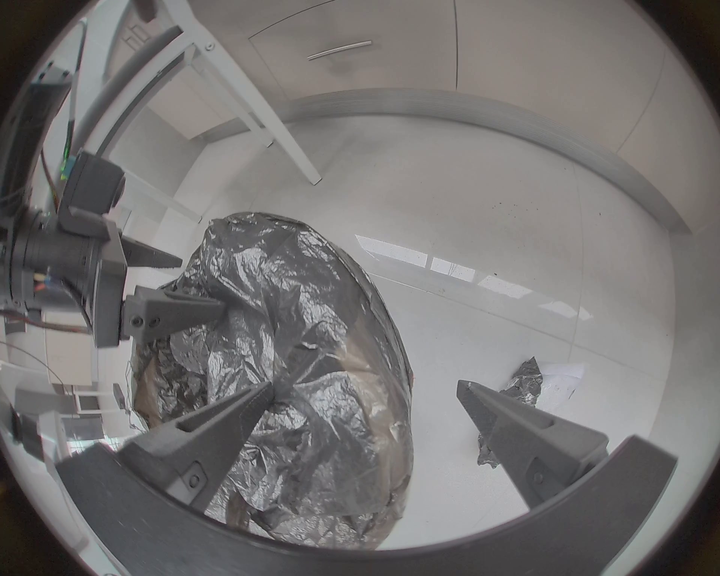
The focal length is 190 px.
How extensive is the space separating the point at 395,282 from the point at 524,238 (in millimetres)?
258

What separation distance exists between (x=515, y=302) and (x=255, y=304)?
1.183 feet

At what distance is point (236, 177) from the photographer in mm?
553

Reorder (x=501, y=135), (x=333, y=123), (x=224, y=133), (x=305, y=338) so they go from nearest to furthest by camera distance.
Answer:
(x=305, y=338)
(x=501, y=135)
(x=333, y=123)
(x=224, y=133)

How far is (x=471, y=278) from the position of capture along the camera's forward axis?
30.0 centimetres

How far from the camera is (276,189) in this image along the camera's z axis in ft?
1.54

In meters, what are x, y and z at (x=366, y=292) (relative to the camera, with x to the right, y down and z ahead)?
(0.003, 0.003, 0.109)

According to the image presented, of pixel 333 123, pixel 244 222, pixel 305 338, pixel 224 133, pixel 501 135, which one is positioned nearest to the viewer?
pixel 305 338

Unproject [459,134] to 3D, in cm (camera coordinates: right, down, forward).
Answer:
(24.2, -37.4, 36.4)

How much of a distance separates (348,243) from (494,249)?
272 millimetres

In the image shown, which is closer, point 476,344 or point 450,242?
point 476,344

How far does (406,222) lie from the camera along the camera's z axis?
351 mm

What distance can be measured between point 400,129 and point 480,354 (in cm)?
54.2

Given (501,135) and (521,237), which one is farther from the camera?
(501,135)

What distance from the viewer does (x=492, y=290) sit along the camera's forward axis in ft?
0.94

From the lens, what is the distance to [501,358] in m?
0.26

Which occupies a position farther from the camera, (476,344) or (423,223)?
(423,223)

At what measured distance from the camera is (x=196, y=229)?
55.6cm

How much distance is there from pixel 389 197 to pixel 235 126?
0.84m

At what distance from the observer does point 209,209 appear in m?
0.56

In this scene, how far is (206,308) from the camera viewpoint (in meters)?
0.10

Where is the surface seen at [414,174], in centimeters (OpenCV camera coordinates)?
(11.6, -24.1, 36.9)

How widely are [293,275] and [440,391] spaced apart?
0.29 m
